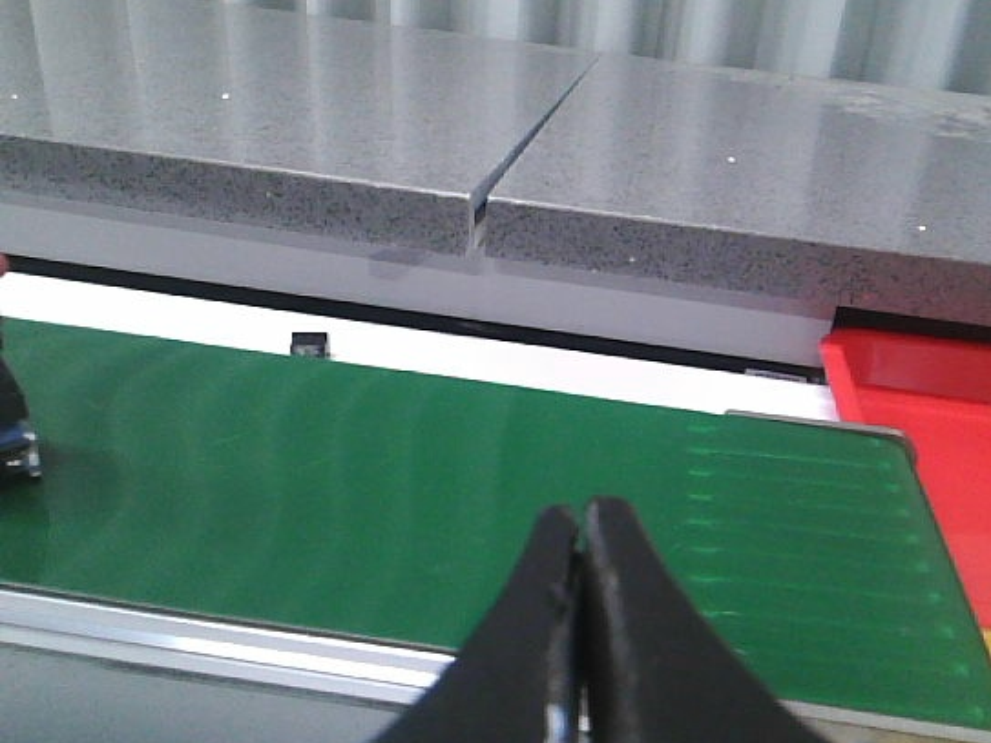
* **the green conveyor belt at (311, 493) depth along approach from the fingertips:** 168 millimeters.
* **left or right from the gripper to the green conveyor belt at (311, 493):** Left.
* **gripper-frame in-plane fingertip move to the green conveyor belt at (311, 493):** 95 millimeters left; 89 millimeters down.
